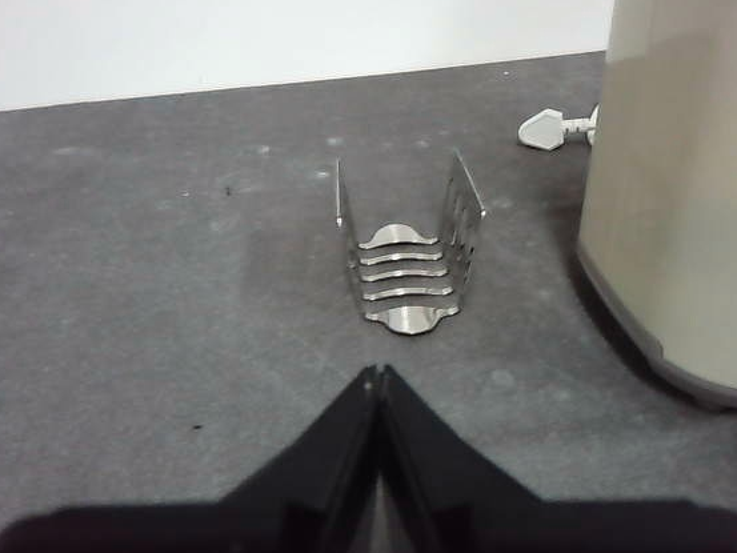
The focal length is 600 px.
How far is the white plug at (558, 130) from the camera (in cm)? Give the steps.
True size ~ 2.9 cm
Opposite edges: (557, 110), (559, 145)
Size in the image = sqrt((559 - 557)**2 + (145 - 110)**2) = 35 px
Distance from the camera = focal length * true size / size in the image = 600 * 2.9 / 35 = 49.7 cm
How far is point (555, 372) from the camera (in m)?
0.294
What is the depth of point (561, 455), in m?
0.253
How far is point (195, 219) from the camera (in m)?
0.445
